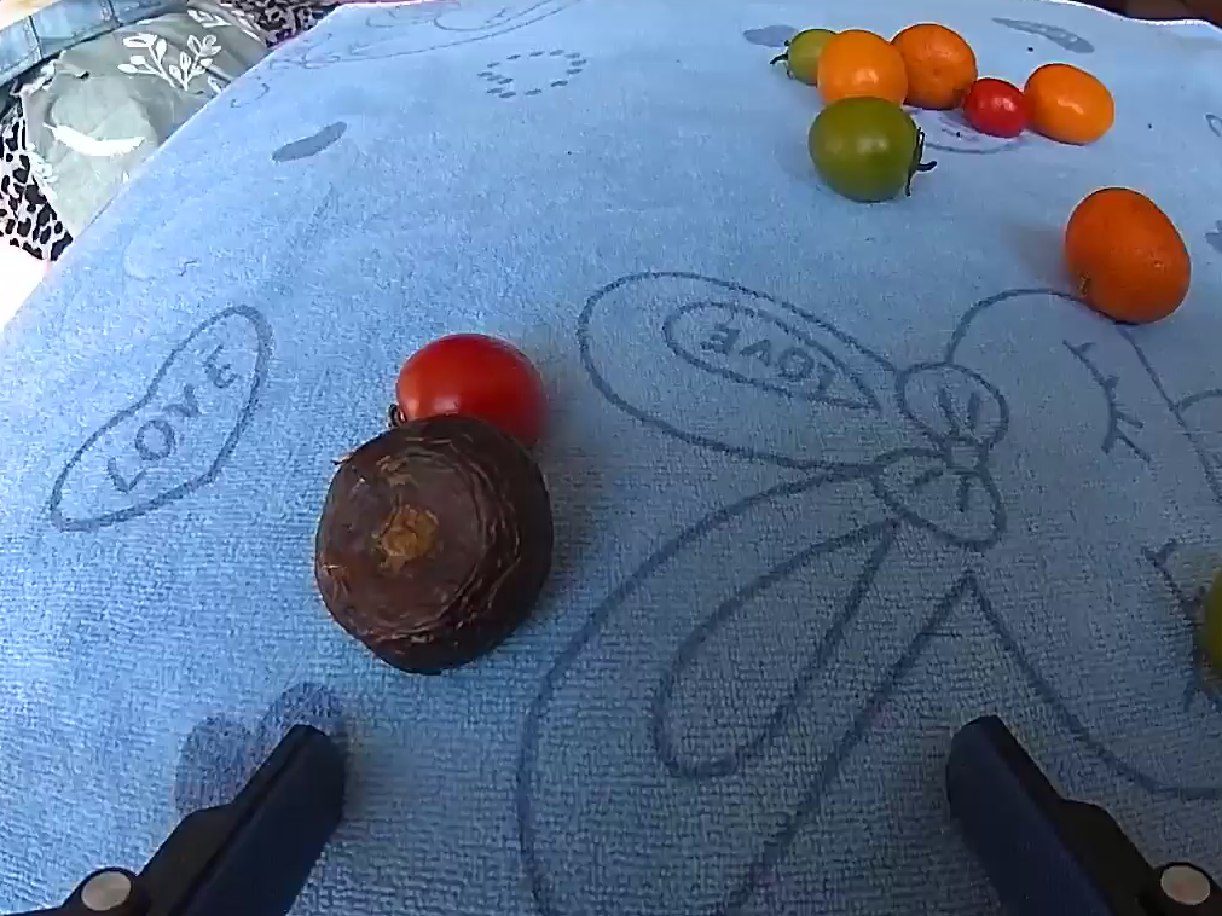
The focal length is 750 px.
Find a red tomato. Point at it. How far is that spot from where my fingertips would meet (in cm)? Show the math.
Where the fingertips would meet: pixel (643, 712), depth ~ 13.1 cm
Red tomato: pixel (471, 387), depth ~ 13.2 cm
Forward = object depth - fingertip depth = 13.2 - 13.1 = 0.1 cm
Right of the fingertips ~ -3.1 cm
Down from the fingertips ~ -5.9 cm
Distance = sqrt(forward**2 + right**2 + down**2) = sqrt(0.1**2 + (-3.1)**2 + (-5.9)**2) = 6.7 cm
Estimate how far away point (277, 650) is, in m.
0.122
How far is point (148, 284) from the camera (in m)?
0.209
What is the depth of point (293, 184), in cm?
24.1
